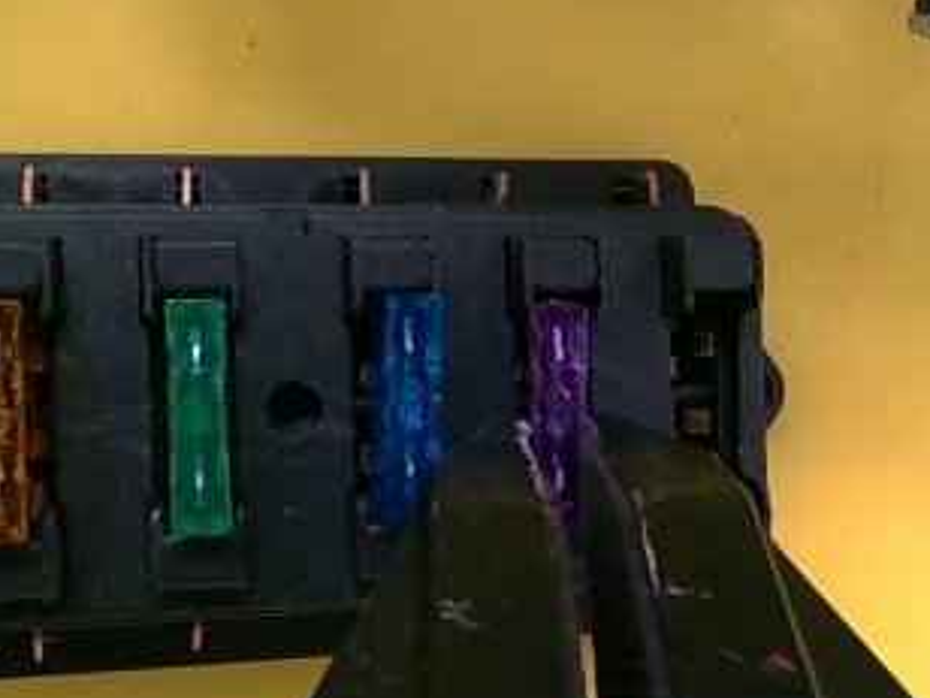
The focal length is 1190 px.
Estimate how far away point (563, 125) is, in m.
0.140
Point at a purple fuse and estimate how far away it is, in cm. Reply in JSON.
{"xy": [557, 324], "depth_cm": 11.3}
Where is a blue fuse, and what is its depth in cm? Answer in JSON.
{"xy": [409, 339], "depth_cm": 11.2}
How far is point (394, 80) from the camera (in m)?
0.137
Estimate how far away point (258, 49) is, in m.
0.135
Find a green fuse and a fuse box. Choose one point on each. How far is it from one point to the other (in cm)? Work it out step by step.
Green fuse: at (194, 324), depth ~ 10.9 cm
Fuse box: at (80, 415), depth ~ 10.9 cm
Gap across the image ~ 1.3 cm
Depth gap = 10.9 - 10.9 = 0.0 cm
Total distance = sqrt(gap across the image**2 + depth gap**2) = sqrt(1.3**2 + 0.0**2) = 1.3 cm
